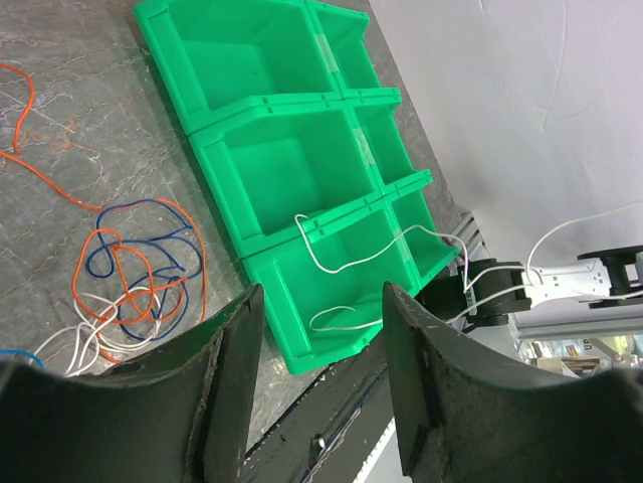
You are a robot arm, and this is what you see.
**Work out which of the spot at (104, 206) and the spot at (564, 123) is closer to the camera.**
The spot at (104, 206)

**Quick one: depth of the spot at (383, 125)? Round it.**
Roughly 23in

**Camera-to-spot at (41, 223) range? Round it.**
Roughly 11in

